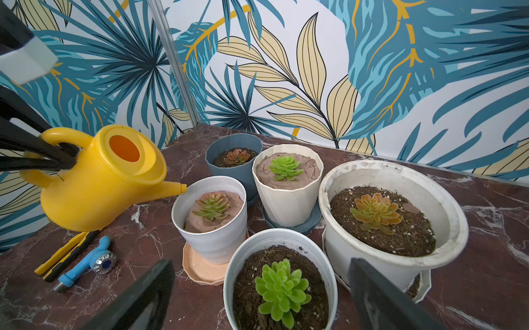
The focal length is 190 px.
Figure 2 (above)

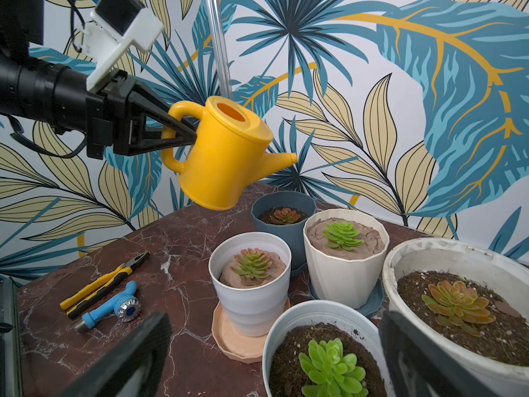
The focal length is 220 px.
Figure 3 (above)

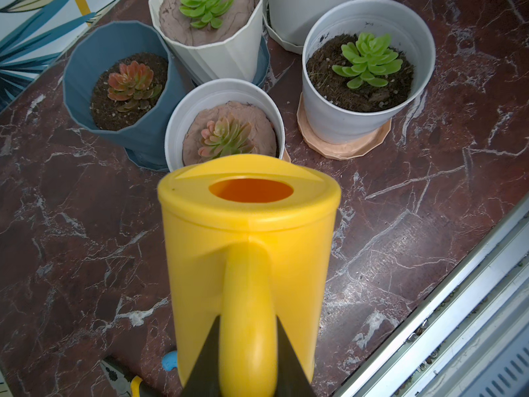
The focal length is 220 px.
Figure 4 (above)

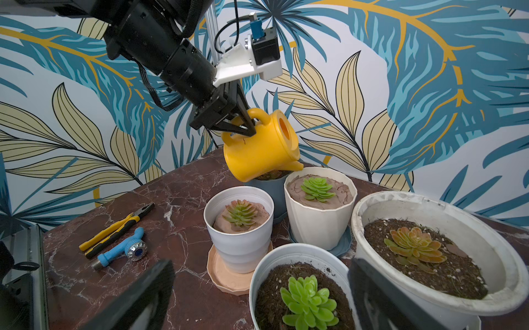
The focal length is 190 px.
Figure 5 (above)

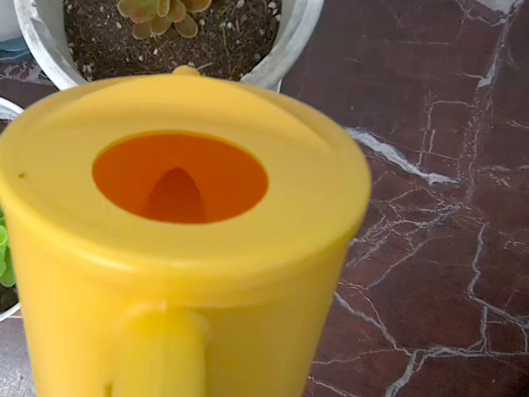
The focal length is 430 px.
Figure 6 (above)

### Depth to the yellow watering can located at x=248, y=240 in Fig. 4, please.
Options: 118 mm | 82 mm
82 mm

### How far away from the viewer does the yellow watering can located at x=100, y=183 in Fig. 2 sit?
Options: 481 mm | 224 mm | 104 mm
224 mm

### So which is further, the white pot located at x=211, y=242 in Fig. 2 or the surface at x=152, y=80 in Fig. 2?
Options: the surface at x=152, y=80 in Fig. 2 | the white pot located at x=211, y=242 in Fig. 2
the surface at x=152, y=80 in Fig. 2

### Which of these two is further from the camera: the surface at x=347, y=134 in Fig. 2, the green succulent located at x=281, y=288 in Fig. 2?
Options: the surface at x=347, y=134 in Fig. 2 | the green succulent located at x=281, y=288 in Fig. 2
the surface at x=347, y=134 in Fig. 2

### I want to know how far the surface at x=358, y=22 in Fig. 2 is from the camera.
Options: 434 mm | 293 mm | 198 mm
434 mm

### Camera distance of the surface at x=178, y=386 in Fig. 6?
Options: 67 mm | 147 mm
67 mm

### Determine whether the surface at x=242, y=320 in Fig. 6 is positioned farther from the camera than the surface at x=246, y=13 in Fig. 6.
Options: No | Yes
No

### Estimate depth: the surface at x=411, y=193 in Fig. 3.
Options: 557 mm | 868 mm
557 mm

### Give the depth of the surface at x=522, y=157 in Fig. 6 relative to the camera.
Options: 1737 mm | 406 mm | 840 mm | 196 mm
406 mm

